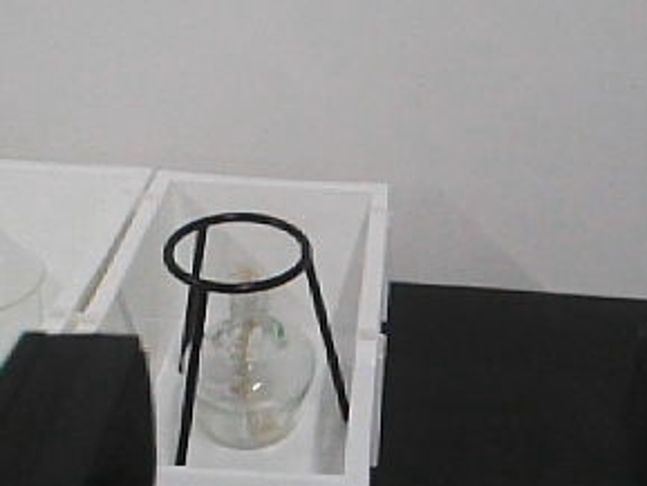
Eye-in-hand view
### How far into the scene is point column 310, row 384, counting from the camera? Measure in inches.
26.1 in from the camera.

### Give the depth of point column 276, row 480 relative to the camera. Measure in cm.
Estimated at 55.9 cm.

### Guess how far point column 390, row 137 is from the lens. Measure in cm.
The camera is 77.8 cm from point column 390, row 137.

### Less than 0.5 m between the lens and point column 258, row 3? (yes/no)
no

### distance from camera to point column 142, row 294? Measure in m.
I'd estimate 0.663 m.

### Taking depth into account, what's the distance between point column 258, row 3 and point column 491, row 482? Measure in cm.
Straight line: 34.1 cm.

